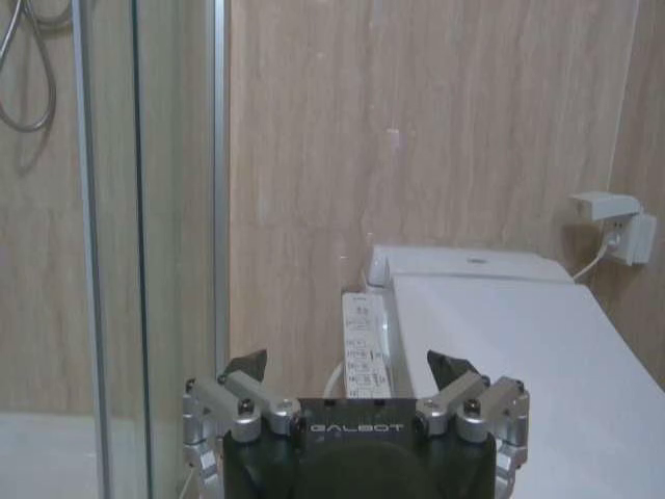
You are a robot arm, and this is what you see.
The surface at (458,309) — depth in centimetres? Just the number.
59.8
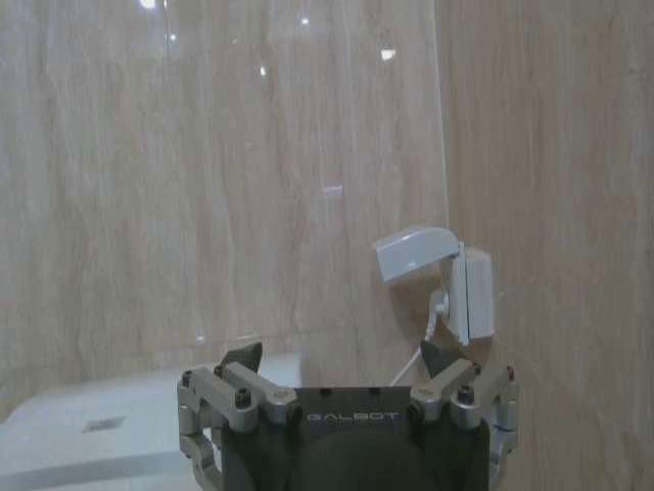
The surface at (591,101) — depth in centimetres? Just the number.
27.2
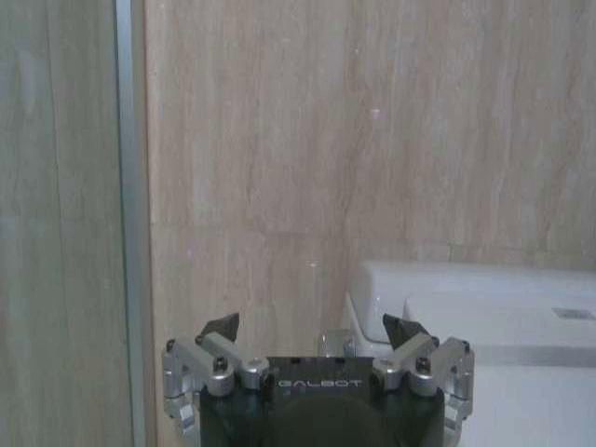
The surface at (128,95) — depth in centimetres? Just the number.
50.4
